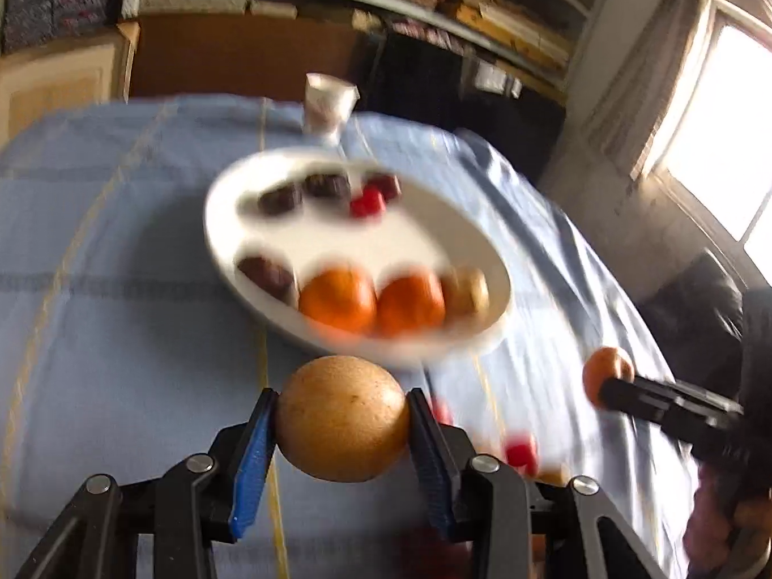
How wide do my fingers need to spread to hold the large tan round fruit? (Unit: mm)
43
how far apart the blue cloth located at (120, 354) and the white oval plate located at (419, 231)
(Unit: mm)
290
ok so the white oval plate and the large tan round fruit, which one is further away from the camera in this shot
white oval plate
